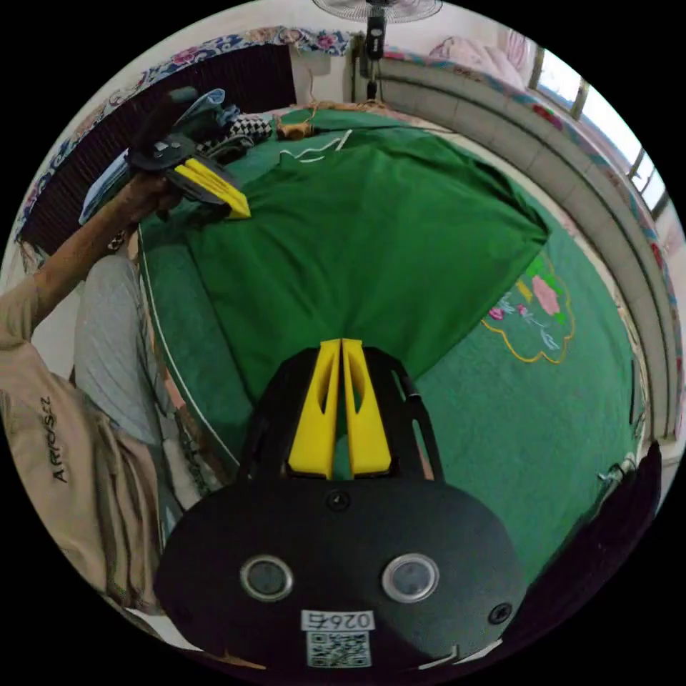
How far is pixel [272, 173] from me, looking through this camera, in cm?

roughly 30.2 centimetres

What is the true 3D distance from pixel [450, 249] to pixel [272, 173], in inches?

roughly 14.5 inches

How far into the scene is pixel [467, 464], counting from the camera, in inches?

roughly 7.1 inches

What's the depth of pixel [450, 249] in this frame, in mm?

roughly 237 millimetres

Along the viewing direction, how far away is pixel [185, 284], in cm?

roughly 23.8 centimetres

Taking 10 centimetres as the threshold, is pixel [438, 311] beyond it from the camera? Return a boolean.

true

